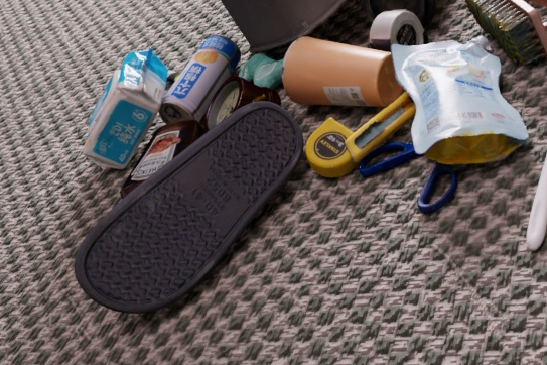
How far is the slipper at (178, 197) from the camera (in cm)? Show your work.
Edges: (288, 112), (97, 302)
Physical size across the line of sight ≈ 27.4 cm
Size in the image = sqrt((288 - 97)^2 + (302 - 112)^2) = 269 px
Focal length ≈ 920 px
Distance = focal length * physical size / size in the image = 920 * 27.4 / 269 = 93.7 cm
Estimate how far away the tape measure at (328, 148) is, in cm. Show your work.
Edges: (331, 117), (331, 178)
Physical size across the line of sight ≈ 6.3 cm
Size in the image = 178 - 117 = 61 px
Distance = focal length * physical size / size in the image = 920 * 6.3 / 61 = 95.0 cm
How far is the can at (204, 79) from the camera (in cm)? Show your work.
Edges: (227, 38), (167, 124)
Physical size across the line of sight ≈ 13.3 cm
Size in the image = sqrt((227 - 167)^2 + (124 - 38)^2) = 105 px
Distance = focal length * physical size / size in the image = 920 * 13.3 / 105 = 116.5 cm
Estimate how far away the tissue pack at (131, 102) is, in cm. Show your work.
Edges: (155, 53), (96, 164)
Physical size across the line of sight ≈ 15.4 cm
Size in the image = sqrt((155 - 96)^2 + (164 - 53)^2) = 126 px
Distance = focal length * physical size / size in the image = 920 * 15.4 / 126 = 112.4 cm
